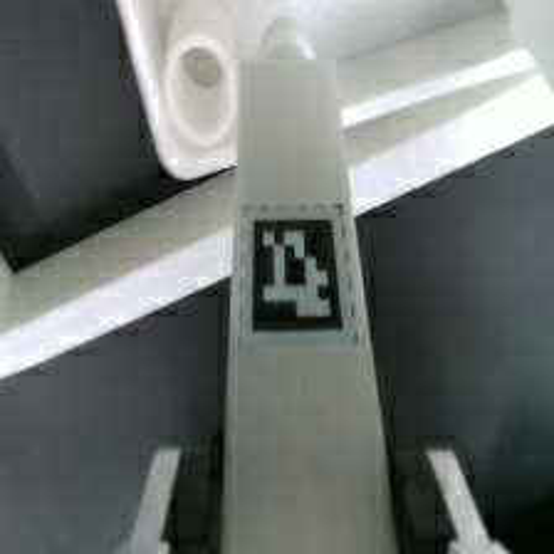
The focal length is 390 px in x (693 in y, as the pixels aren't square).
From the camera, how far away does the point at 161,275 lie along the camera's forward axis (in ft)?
0.727

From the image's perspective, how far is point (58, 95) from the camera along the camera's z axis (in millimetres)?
204

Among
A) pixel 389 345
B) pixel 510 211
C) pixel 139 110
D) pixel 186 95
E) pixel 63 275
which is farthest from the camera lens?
pixel 389 345

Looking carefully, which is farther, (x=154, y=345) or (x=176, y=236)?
(x=154, y=345)

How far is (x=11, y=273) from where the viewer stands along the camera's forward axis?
0.805 ft

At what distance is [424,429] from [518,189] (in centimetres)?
16.0

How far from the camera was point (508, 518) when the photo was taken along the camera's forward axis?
0.475 metres

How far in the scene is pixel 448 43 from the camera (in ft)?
0.676

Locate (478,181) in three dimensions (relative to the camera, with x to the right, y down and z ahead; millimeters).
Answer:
(129, -33, 256)

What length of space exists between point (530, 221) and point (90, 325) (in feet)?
0.964

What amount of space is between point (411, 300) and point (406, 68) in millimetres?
121

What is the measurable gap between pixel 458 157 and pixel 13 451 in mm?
354

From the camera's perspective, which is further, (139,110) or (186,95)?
(139,110)

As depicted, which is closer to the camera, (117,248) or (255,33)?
(255,33)

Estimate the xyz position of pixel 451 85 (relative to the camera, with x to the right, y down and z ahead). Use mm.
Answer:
(88, -55, 203)

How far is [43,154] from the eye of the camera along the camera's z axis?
21.6 cm

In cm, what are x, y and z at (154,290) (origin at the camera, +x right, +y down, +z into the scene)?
(-7.3, 0.6, 22.5)

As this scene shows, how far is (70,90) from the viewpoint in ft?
0.668

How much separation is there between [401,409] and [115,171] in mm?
262

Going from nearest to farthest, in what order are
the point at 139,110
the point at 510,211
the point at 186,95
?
1. the point at 186,95
2. the point at 139,110
3. the point at 510,211

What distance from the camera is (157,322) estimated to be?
27.8 centimetres

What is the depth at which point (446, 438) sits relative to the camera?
384 millimetres

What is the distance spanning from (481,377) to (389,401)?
8.1cm
